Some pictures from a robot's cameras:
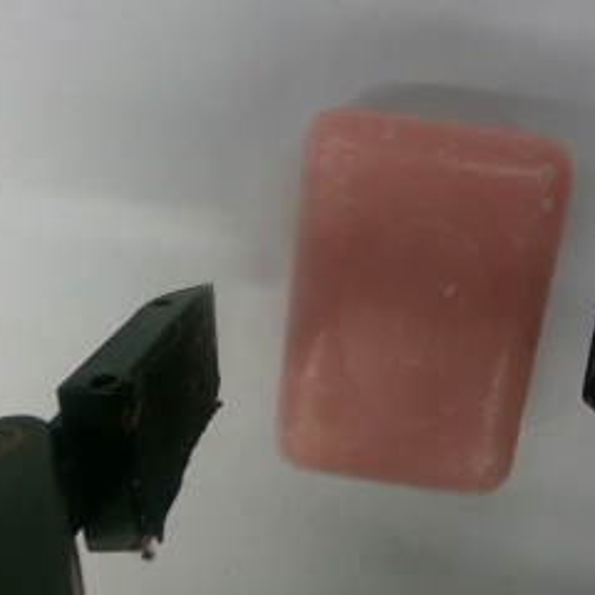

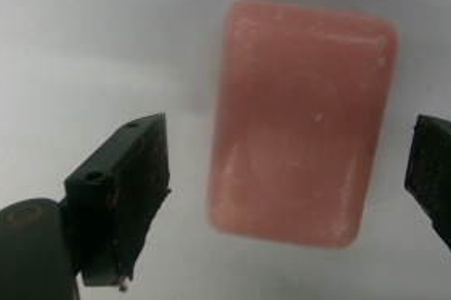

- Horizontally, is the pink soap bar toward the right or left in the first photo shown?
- Right
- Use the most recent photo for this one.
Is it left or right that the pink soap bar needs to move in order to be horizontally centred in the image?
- Left
